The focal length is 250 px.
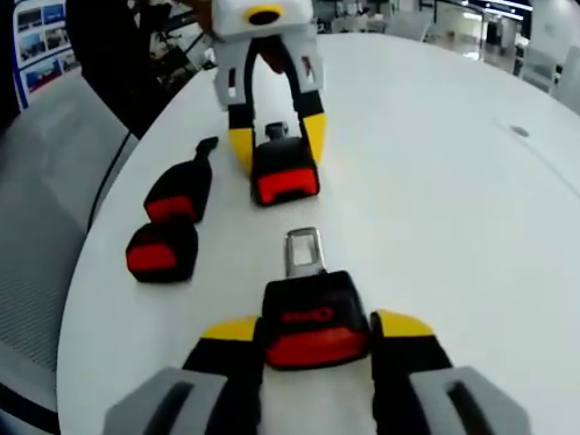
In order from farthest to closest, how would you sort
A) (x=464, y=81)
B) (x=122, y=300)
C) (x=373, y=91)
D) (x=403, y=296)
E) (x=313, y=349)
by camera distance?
(x=464, y=81) > (x=373, y=91) > (x=122, y=300) > (x=403, y=296) > (x=313, y=349)

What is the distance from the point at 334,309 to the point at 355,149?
18.3cm

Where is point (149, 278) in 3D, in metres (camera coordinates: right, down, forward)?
(-0.100, 0.043, 0.151)

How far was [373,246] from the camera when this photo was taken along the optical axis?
0.519 ft

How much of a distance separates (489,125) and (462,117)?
47 millimetres

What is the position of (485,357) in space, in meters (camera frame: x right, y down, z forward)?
(0.108, 0.082, 0.089)

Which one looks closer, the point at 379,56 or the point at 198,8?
the point at 198,8

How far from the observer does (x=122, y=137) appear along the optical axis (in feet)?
1.152

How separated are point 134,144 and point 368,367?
47.0 centimetres

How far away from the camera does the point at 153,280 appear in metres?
0.153

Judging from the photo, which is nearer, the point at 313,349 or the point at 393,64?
the point at 313,349

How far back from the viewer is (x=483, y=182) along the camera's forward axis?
182mm

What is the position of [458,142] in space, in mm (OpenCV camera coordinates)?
(198, -87, 232)

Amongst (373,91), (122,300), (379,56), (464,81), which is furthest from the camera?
(379,56)

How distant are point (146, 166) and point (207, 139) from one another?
97mm

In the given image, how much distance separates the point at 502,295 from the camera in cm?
11.0

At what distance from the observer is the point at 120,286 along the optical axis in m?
0.162

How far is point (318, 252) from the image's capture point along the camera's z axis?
155 millimetres

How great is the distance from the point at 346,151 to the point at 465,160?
0.132 m

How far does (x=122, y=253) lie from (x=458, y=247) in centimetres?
27.6

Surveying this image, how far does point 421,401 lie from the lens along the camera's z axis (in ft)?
0.142

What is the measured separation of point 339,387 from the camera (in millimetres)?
102

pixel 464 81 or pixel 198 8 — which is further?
pixel 464 81
